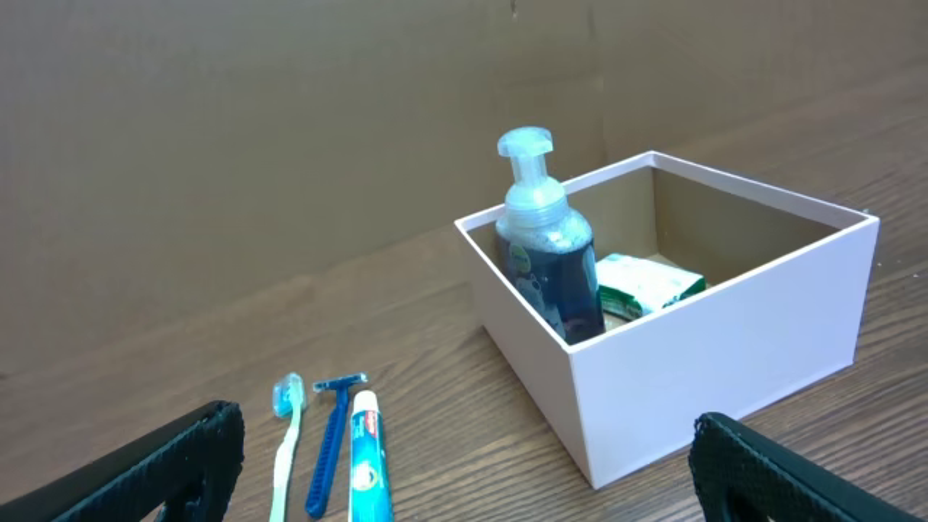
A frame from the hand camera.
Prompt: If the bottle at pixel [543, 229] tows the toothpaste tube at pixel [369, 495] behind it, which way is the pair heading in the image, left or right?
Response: right

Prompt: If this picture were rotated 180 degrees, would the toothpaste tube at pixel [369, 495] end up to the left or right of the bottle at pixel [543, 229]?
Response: right

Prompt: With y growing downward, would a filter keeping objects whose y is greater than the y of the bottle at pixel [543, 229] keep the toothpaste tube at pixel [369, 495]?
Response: yes

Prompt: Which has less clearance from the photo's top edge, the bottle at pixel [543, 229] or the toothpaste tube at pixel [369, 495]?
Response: the bottle

